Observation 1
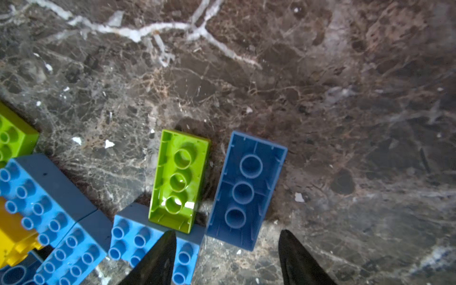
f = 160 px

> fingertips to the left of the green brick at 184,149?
no
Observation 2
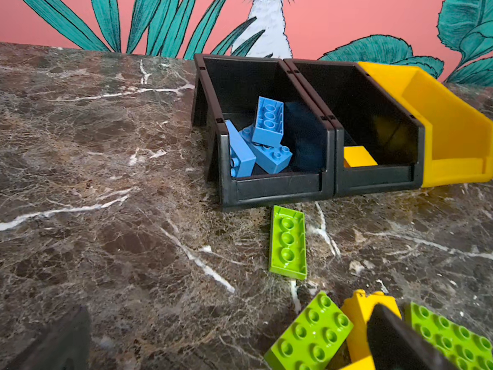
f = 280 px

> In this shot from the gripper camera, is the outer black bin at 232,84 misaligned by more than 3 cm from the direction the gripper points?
no
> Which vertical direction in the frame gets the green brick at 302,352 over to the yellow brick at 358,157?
up
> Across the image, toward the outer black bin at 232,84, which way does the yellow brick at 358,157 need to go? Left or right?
left
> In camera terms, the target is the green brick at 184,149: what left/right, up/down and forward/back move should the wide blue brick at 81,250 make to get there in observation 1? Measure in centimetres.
8.3 cm right, then 7.3 cm up, then 1.6 cm back
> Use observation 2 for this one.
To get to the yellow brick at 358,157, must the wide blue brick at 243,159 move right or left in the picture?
right
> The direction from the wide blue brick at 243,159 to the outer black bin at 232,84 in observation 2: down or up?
up
